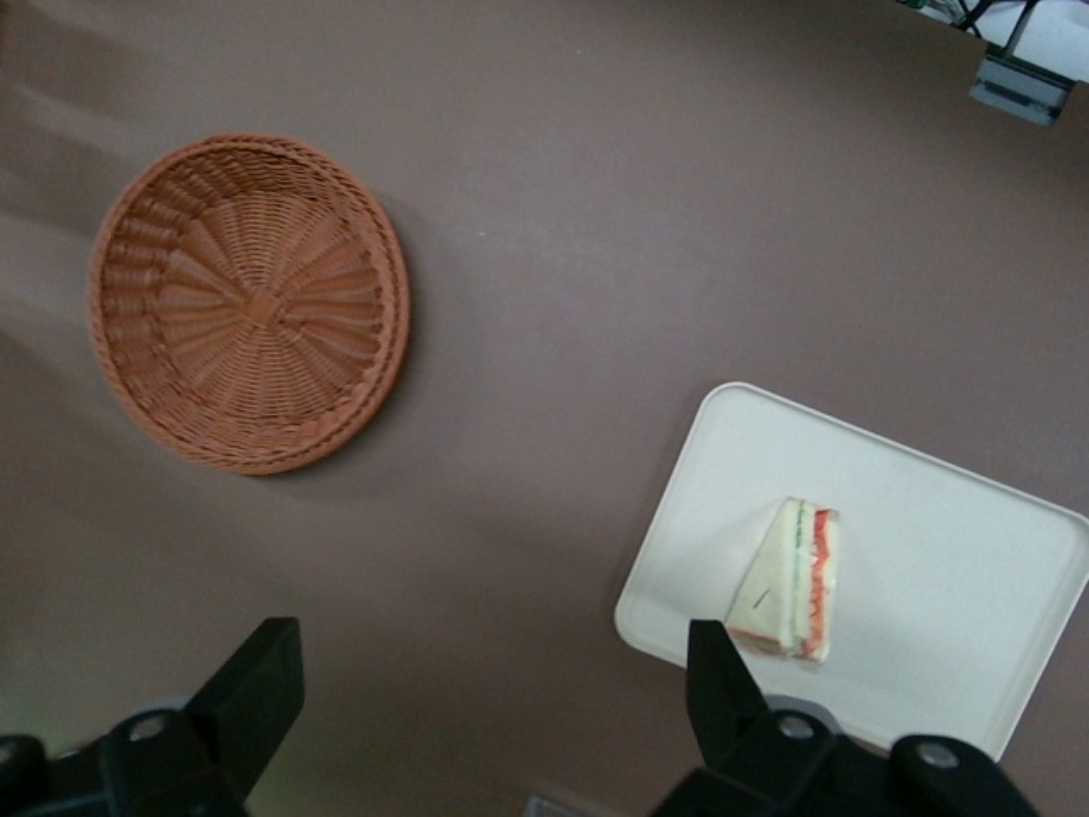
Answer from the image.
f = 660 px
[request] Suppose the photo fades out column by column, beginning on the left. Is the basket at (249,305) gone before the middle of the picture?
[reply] yes
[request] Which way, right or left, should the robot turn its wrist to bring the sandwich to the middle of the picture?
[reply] right
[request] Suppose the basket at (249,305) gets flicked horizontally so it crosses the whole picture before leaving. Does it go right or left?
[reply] right
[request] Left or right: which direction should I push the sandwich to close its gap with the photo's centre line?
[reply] left
